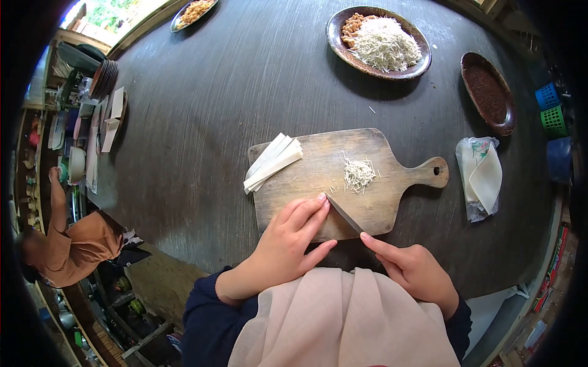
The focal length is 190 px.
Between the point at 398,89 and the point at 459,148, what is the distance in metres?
0.148

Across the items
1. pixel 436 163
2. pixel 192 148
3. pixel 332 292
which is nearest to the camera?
pixel 332 292

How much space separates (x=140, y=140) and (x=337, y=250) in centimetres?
54.4

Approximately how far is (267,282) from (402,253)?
17.9 centimetres

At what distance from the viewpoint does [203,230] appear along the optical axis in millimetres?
329

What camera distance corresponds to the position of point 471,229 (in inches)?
9.35

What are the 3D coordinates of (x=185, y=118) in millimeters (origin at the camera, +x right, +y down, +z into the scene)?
(-231, -151, 322)

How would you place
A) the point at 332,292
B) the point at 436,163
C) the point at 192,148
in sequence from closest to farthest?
the point at 332,292 → the point at 436,163 → the point at 192,148

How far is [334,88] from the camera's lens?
0.270 meters

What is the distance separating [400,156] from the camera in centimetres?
25.9

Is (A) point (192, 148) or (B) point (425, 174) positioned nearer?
(B) point (425, 174)

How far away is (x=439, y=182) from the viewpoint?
235mm

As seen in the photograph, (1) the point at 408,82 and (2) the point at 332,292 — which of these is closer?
(2) the point at 332,292

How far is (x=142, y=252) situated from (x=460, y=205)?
1267mm

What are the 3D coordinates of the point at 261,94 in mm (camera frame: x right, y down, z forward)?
(-61, -166, 292)

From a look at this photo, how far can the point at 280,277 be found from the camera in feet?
0.714

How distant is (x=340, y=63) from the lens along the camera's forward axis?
0.262 meters

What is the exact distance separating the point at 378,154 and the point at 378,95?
4.05 inches

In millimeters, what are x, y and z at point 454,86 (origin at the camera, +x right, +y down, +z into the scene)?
(304, -201, 220)

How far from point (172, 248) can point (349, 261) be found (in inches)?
15.01

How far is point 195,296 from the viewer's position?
275 millimetres

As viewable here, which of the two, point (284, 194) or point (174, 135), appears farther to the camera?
point (174, 135)

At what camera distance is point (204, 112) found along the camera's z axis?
1.022 ft
